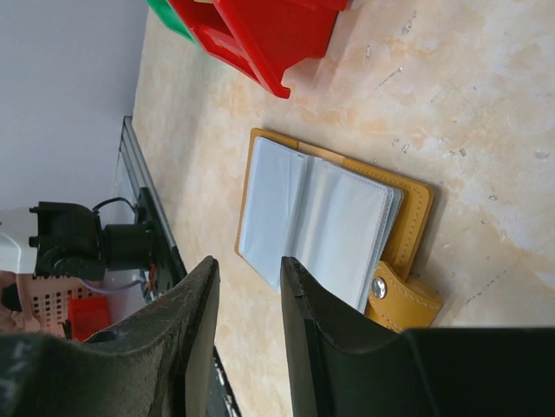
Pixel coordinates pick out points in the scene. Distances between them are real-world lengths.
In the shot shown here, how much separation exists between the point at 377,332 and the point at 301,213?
0.518 ft

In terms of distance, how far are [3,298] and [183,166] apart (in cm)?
64.5

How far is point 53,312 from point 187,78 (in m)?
0.722

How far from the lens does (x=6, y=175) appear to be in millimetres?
666

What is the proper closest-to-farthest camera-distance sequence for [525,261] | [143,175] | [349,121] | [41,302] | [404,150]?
[525,261] < [404,150] < [349,121] < [143,175] < [41,302]

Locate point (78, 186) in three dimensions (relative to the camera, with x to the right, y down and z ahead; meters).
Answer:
(-0.408, -0.045, 0.748)

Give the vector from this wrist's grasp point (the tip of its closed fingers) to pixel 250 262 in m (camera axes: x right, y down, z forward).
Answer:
(-0.010, 0.020, 0.136)

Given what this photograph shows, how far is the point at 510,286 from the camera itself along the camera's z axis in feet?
0.461

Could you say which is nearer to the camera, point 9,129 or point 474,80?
point 474,80

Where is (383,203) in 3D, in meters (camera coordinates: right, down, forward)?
(0.048, -0.002, 0.172)

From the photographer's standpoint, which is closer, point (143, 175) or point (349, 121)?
point (349, 121)

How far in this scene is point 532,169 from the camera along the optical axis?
0.135m

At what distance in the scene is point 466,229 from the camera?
155 millimetres

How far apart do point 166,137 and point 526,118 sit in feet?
1.413

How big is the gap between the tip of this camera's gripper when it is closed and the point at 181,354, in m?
0.077

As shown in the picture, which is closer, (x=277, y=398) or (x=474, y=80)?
(x=474, y=80)

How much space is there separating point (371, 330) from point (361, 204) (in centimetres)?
11.4

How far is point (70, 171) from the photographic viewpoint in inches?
28.40

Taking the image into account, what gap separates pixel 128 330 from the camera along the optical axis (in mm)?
75

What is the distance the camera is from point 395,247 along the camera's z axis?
0.574 ft

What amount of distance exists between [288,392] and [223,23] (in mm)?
257

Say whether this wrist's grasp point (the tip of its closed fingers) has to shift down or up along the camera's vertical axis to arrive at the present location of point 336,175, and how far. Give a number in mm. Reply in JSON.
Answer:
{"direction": "up", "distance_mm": 39}

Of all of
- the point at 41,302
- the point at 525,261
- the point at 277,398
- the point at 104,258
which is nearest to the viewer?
the point at 525,261

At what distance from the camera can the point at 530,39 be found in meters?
0.135

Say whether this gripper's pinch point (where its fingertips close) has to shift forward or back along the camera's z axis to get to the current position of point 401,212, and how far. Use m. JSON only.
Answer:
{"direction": "forward", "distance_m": 0.024}

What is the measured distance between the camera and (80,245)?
0.424 m

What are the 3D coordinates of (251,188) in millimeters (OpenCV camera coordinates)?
(-20, -15, 278)
